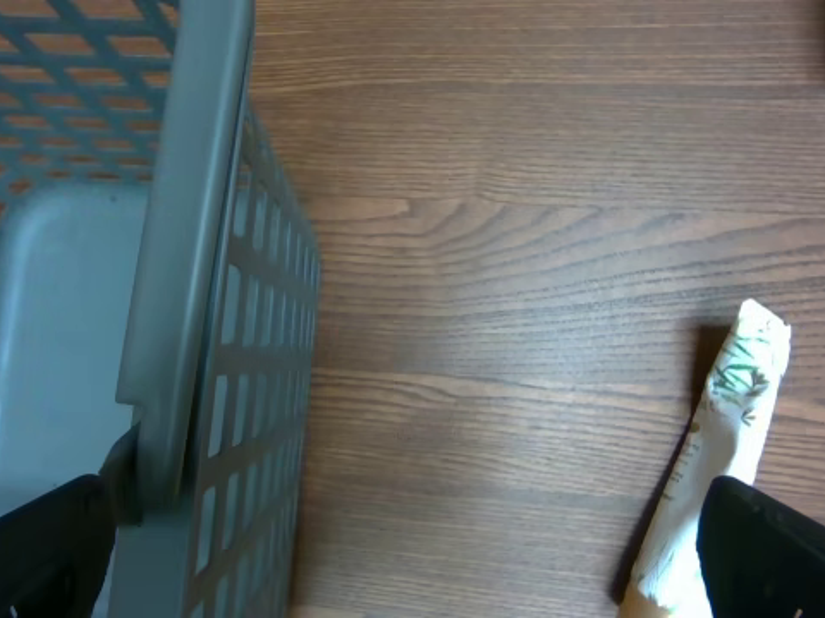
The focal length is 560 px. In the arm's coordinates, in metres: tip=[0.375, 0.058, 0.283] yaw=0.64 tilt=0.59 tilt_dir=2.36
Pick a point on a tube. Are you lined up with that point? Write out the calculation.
Tube: pixel (727, 430)
Where the gripper would land: (434, 413)
Gap right in the picture ≈ 0.175 m
Gap up in the picture ≈ -0.006 m
Picture right, in the arm's axes = (cos(yaw), sin(yaw)) = (cos(0.64), sin(0.64)) = (0.802, 0.597)
Picture up, in the arm's axes = (-sin(yaw), cos(yaw)) = (-0.597, 0.802)
Move = gap right * picture right + gap up * picture up = 0.175 * (0.802, 0.597) + (-0.006) * (-0.597, 0.802) = (0.144, 0.100) m
Target = tip + move = (0.375, 0.058) + (0.144, 0.100) = (0.519, 0.158) m
Distance to move = sqrt(0.144^2 + 0.100^2) = 0.175 m
Lined up (within 0.02 m)? 0.175 >= 0.02, so no
